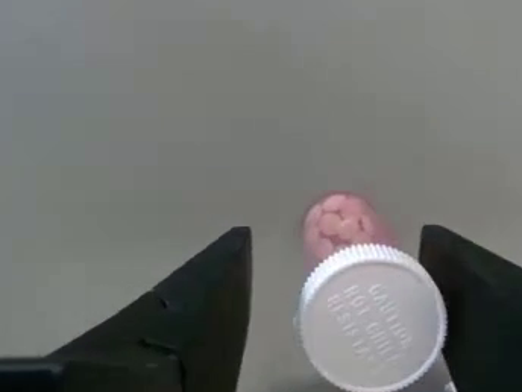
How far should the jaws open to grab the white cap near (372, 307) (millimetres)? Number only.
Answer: 24
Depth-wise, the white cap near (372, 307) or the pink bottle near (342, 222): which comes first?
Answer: white cap
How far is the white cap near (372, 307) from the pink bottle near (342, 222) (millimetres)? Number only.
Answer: 59
